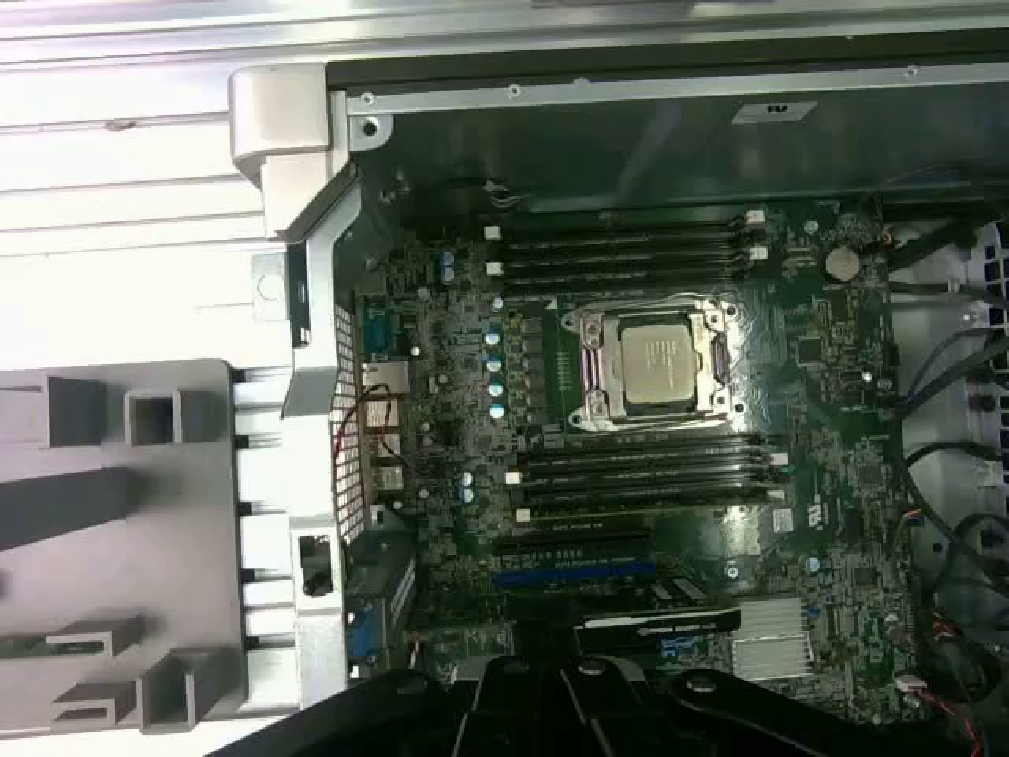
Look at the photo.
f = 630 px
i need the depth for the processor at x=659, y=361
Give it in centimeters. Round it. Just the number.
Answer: 35
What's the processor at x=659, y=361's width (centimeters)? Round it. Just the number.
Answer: 4
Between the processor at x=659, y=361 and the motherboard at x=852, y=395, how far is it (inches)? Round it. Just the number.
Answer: 5
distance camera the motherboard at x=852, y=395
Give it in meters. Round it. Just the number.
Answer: 0.36
